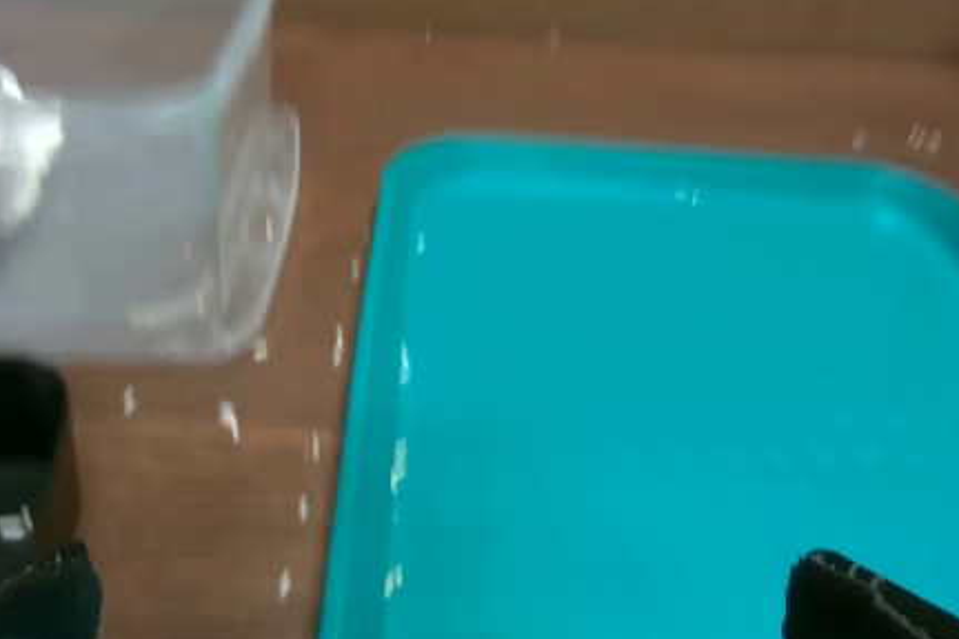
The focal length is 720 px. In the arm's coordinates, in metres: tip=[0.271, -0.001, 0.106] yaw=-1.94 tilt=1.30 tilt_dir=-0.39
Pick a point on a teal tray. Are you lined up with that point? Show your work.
Teal tray: pixel (722, 358)
Spot straight below the gripper: below the image
Offset right in the image ~ 0.123 m
Offset up in the image ~ 0.162 m
Image right, in the arm's axes = (cos(yaw), sin(yaw)) = (cos(-1.94), sin(-1.94)) = (-0.361, -0.933)
Image up, in the arm's axes = (-sin(yaw), cos(yaw)) = (0.933, -0.361)
Move = offset right * image right + offset up * image up = 0.123 * (-0.361, -0.933) + 0.162 * (0.933, -0.361) = (0.107, -0.173) m
Goal = tip + move = (0.271, -0.001) + (0.107, -0.173) = (0.378, -0.174) m
Distance to move = sqrt(0.107**2 + (-0.173)**2) = 0.203 m
Lined up (within 0.02 m)? 0.203 >= 0.02, so no
